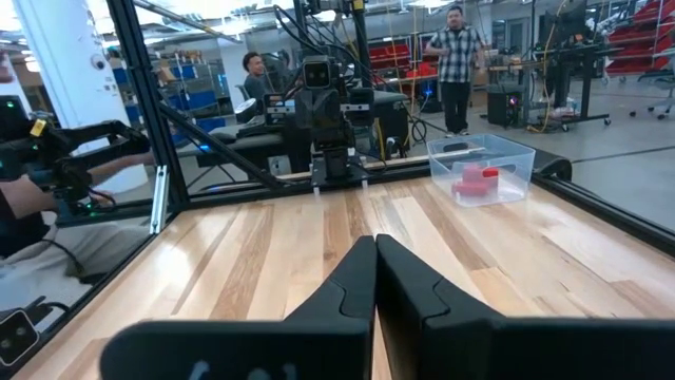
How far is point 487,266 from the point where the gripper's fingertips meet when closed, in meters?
0.356

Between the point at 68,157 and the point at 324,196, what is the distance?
545mm

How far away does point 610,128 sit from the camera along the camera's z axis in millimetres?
4120

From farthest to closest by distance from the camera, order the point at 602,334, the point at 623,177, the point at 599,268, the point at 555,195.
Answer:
1. the point at 623,177
2. the point at 555,195
3. the point at 599,268
4. the point at 602,334

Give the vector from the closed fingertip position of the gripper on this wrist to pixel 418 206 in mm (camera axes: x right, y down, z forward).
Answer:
(125, 7, 507)

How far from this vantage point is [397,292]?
0.075 m

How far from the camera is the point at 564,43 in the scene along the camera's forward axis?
4228 mm

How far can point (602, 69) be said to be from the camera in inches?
175.13

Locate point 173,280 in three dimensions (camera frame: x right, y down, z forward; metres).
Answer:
(-0.239, 0.124, 0.481)

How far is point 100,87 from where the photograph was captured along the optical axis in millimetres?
2986

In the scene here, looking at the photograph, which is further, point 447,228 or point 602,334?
point 447,228

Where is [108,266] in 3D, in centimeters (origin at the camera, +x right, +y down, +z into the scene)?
(-37.7, 12.0, 54.7)

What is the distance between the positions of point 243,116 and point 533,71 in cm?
414.1

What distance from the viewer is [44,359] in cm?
35.8

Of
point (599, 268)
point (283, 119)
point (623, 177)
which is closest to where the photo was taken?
point (599, 268)

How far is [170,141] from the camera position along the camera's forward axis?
71.8 cm

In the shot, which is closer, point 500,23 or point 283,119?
point 283,119

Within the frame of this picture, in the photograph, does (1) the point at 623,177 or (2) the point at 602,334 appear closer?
(2) the point at 602,334

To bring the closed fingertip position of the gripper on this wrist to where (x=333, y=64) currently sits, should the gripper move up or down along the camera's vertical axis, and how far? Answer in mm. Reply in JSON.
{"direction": "up", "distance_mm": 234}

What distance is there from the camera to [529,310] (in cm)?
33.7

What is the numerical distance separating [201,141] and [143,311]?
405mm

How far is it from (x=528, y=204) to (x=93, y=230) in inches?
32.45

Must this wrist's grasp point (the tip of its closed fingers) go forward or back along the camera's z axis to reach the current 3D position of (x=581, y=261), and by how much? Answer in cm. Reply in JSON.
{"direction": "forward", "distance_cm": 29.1}

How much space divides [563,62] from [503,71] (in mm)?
691

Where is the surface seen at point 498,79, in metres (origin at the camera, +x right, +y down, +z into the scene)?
(2.117, -1.527, 4.641)

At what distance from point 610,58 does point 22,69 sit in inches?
267.09

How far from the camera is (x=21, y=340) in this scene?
35.7 cm
